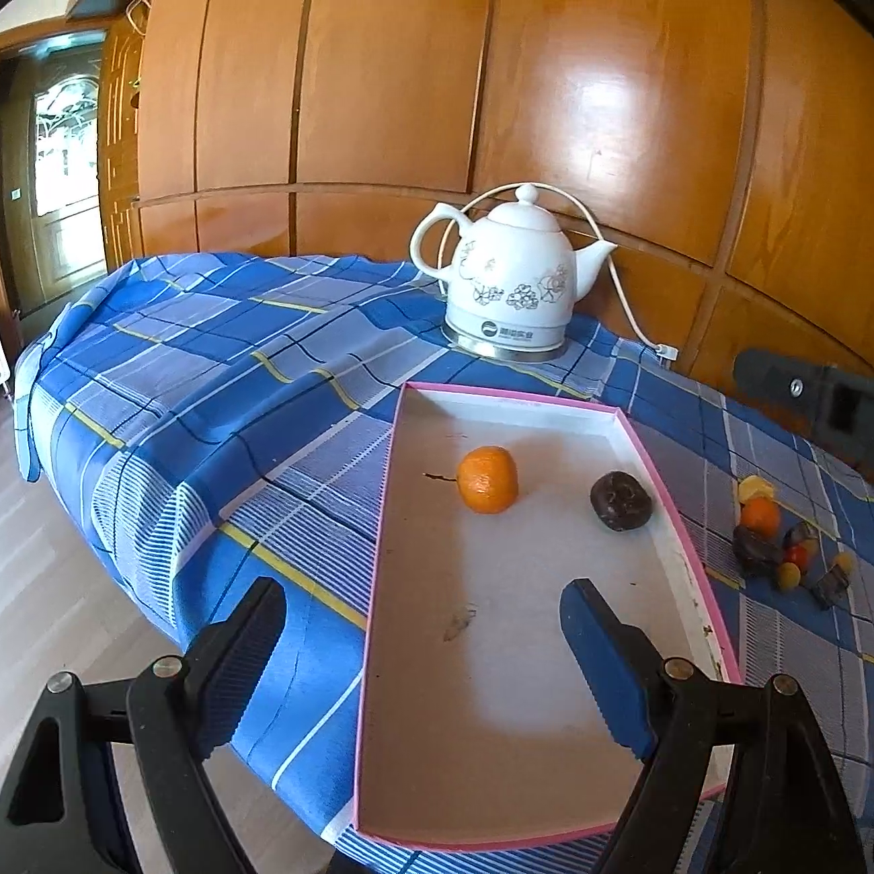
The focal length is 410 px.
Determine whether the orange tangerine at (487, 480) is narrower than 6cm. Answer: yes
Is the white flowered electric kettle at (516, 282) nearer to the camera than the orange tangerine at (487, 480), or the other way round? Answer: the orange tangerine
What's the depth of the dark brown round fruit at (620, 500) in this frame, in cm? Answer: 24.8cm
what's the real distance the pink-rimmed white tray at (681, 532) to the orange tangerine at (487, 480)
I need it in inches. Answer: 5.2in
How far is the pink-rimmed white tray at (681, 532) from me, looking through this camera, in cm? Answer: 22.6cm
